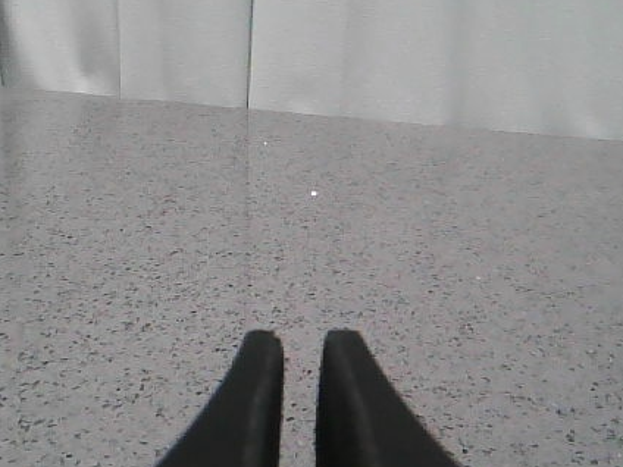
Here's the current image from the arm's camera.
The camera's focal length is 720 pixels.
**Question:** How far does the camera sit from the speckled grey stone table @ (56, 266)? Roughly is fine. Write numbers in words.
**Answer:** thirty-six centimetres

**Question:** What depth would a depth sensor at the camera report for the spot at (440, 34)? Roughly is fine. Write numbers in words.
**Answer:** sixty centimetres

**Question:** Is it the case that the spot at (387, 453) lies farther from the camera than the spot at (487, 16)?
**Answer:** no

